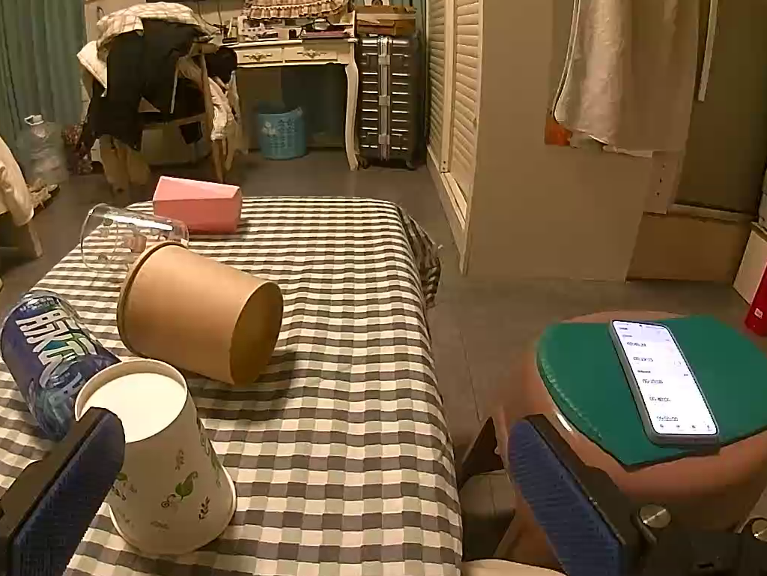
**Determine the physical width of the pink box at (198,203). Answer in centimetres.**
5.9 centimetres wide.

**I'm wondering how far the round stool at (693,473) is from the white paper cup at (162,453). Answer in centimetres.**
Just about 37.3 centimetres.

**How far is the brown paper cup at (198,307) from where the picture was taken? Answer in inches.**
Around 10.8 inches.

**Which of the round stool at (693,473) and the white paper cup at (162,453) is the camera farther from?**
That would be the round stool.

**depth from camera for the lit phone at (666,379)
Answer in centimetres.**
I'd estimate 32.0 centimetres.

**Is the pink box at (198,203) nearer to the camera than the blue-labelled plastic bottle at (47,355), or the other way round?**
The blue-labelled plastic bottle is nearer.

